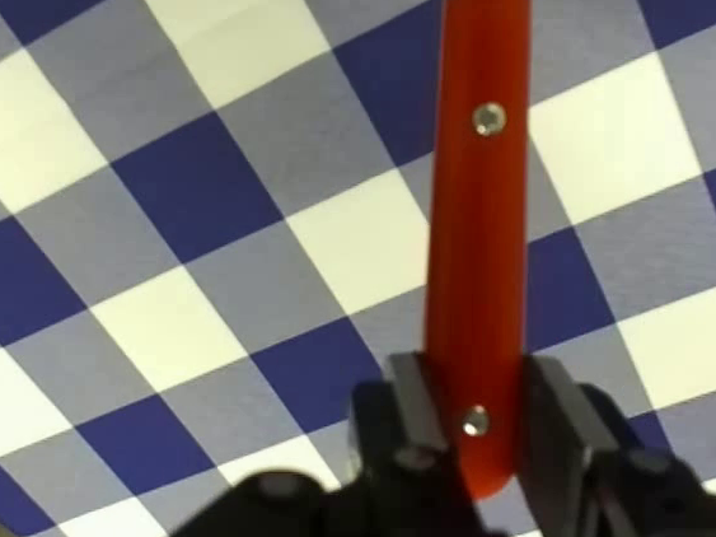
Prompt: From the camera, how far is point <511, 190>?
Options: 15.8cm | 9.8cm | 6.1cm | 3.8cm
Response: 15.8cm

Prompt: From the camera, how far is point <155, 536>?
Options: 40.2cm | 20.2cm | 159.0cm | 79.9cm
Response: 40.2cm

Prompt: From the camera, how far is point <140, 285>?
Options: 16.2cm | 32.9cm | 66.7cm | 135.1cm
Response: 32.9cm

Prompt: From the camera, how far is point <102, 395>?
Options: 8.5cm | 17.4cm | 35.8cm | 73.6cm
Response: 35.8cm

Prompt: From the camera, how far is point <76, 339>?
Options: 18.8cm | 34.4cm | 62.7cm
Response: 34.4cm

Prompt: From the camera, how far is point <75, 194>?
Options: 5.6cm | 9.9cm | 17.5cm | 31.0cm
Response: 31.0cm

